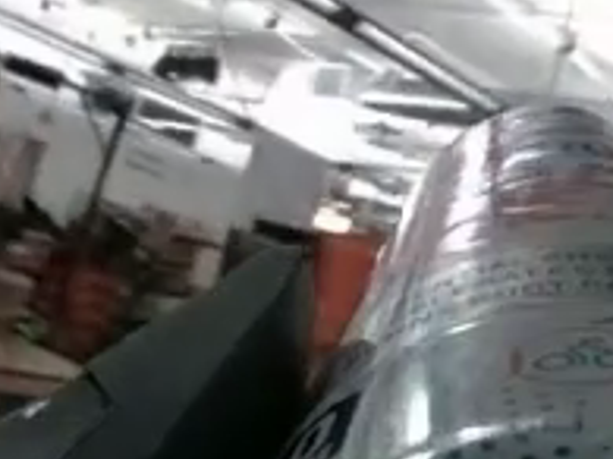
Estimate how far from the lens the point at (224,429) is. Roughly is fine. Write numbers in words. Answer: Nine centimetres
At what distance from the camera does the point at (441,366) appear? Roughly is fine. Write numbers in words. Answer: Eight centimetres
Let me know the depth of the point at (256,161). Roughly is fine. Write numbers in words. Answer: Four hundred ninety-one centimetres
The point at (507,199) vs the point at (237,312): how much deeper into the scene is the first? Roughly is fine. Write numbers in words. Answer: Three centimetres
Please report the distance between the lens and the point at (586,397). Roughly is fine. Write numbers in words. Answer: Seven centimetres
